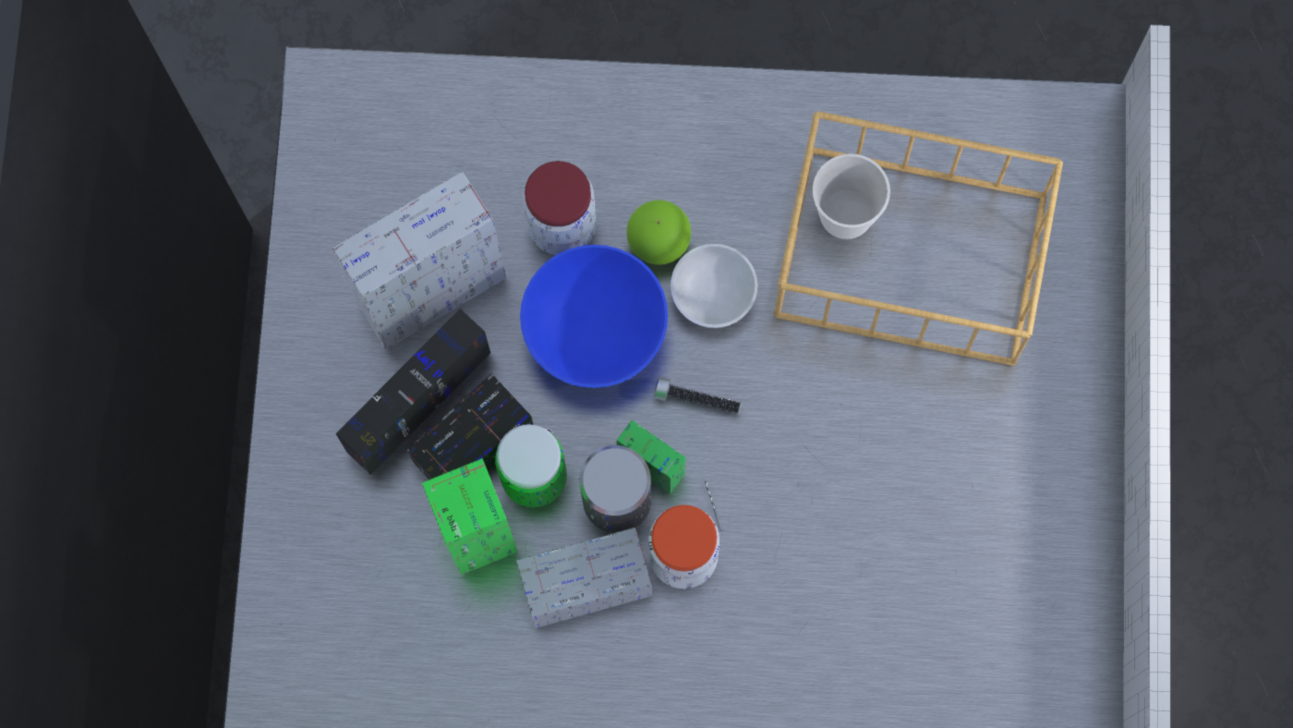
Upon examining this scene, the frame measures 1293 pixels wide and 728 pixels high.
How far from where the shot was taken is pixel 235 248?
340.1 centimetres

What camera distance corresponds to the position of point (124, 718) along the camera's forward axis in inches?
112.75

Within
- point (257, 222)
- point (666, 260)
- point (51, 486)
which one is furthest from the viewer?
point (257, 222)

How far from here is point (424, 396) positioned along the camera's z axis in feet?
8.585

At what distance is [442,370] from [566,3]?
1137 millimetres

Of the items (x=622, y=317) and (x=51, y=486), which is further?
(x=622, y=317)

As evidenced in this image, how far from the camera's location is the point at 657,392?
8.769 feet

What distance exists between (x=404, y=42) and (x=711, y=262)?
3.391 feet

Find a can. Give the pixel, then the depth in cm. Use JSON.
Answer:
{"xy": [615, 489], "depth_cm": 255.8}

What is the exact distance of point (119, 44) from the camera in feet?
8.821

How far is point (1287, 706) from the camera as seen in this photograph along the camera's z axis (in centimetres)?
334.8

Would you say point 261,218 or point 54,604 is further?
point 261,218

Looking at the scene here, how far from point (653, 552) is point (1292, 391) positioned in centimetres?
127.6

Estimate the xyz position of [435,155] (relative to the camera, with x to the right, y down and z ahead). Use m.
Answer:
(-0.235, -0.232, 2.765)

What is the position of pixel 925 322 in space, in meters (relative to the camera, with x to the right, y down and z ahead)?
(0.294, -0.043, 2.612)

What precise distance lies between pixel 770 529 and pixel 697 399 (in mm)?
161

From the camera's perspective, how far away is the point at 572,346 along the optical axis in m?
2.705

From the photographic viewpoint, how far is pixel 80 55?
2527 millimetres
